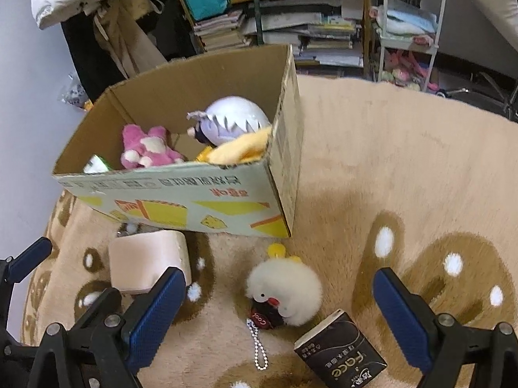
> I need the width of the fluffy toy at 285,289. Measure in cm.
5.9 cm
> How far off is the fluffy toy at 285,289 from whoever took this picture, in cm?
17.2 cm
